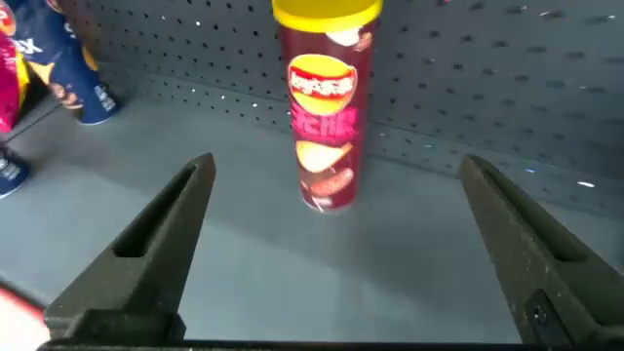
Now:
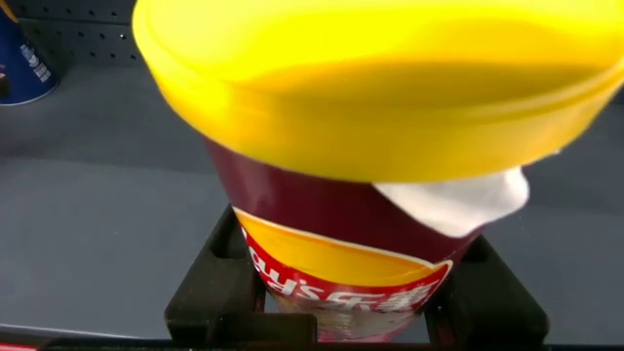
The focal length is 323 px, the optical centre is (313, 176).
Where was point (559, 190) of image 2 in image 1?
[475, 295]
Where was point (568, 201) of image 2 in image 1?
[479, 309]
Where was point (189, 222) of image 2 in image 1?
hidden
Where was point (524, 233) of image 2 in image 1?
[409, 328]
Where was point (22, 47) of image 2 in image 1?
[96, 87]
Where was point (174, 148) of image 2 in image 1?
[165, 178]
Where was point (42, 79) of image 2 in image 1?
[107, 108]
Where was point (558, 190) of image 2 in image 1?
[474, 294]
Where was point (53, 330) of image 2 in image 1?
[36, 295]
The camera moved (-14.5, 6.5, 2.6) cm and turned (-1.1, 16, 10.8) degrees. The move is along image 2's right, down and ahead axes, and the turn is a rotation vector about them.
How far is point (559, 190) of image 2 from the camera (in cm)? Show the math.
Same point in image 1: (475, 295)
Lens distortion: small
Corrected for the turn = (475, 295) rotated by (1.1, -16, -10.8) degrees = (390, 256)
Disparity in x = 390 - 559 = -169 px
Pixels from centre = 390 - 313 = 77 px
Depth = (focal length × move right - pixels from centre × move ahead) / disparity = (323 × (-14.5) - 77 × 2.6) / (-169) = (-4683.5 - 200.2) / (-169) = -4883.7 / (-169) = 28.9 cm
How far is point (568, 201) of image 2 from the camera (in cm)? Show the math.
Same point in image 1: (479, 309)
Lens distortion: small
Corrected for the turn = (479, 309) rotated by (1.1, -16, -10.8) degrees = (395, 267)
Disparity in x = 395 - 568 = -173 px
Pixels from centre = 395 - 313 = 82 px
Depth = (focal length × move right - pixels from centre × move ahead) / disparity = (323 × (-14.5) - 82 × 2.6) / (-173) = (-4683.5 - 213.2) / (-173) = -4896.7 / (-173) = 28.3 cm
